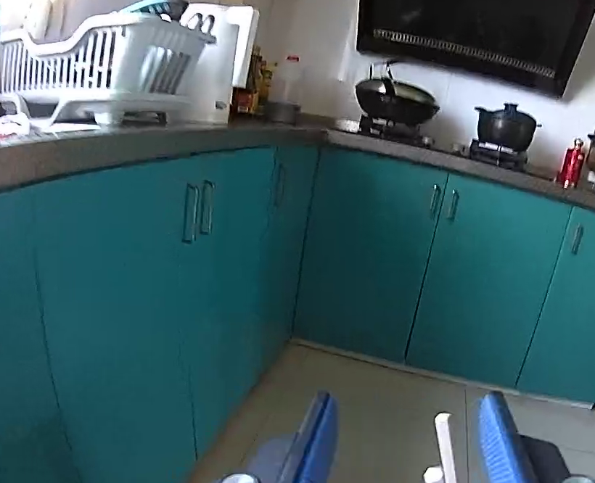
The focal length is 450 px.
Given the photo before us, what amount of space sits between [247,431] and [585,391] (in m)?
1.232

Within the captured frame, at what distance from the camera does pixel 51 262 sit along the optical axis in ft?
1.555

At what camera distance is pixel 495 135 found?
4.805 feet

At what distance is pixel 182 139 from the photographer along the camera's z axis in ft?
2.270

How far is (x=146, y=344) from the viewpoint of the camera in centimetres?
71.2

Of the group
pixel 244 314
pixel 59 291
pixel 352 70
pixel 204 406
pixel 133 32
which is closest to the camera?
pixel 59 291

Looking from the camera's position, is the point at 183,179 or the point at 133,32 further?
the point at 183,179

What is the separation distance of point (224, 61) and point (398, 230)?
81.7 cm

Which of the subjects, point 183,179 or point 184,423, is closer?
point 183,179

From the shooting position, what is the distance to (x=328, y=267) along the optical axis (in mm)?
1532

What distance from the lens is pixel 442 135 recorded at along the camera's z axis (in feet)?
5.795

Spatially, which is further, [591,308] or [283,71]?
[283,71]

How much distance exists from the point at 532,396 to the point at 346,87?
4.845 feet

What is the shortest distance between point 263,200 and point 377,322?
0.678m

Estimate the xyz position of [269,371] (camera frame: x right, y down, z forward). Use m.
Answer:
(-0.102, 0.423, 1.435)

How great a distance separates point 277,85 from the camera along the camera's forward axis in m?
1.575

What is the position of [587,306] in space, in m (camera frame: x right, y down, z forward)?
(0.978, 0.209, 1.279)

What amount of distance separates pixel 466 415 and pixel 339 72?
1.465 m

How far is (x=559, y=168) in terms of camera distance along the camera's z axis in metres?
1.657

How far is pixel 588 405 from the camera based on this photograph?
1.352 metres

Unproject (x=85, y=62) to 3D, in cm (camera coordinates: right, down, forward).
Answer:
(-36.2, -29.3, 63.3)

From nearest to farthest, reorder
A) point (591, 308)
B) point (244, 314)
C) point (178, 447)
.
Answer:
point (178, 447) < point (244, 314) < point (591, 308)

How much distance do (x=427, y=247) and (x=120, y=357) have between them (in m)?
1.055
